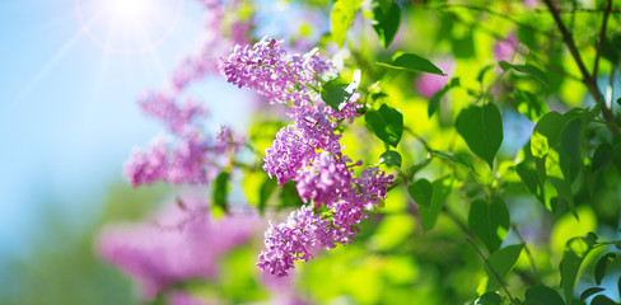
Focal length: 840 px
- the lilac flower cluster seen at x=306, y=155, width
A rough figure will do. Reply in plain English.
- The breadth of the lilac flower cluster seen at x=306, y=155 is about 0.10 meters.
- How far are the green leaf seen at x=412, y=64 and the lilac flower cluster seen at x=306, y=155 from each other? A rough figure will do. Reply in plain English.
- The direct distance between the green leaf seen at x=412, y=64 and the lilac flower cluster seen at x=306, y=155 works out to 0.12 meters.
